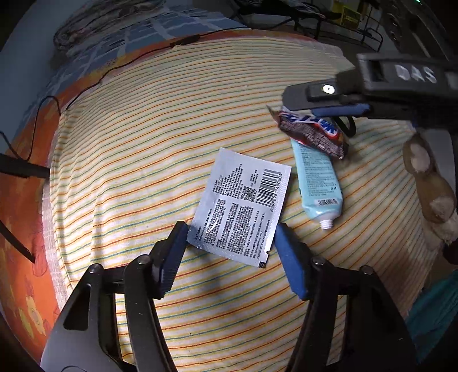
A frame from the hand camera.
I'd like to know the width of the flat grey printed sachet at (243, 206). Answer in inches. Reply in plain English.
A grasp on the flat grey printed sachet at (243, 206) requires a jaw opening of about 2.3 in.
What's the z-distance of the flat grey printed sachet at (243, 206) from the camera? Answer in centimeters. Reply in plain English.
Seen from the camera, the flat grey printed sachet at (243, 206) lies at a depth of 12.5 cm.
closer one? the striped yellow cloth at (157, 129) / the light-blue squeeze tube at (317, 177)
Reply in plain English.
Out of the striped yellow cloth at (157, 129) and the light-blue squeeze tube at (317, 177), closest to the camera is the light-blue squeeze tube.
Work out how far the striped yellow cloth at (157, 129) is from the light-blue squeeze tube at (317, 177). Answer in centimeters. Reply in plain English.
The Euclidean distance from the striped yellow cloth at (157, 129) to the light-blue squeeze tube at (317, 177) measures 14.6 cm.
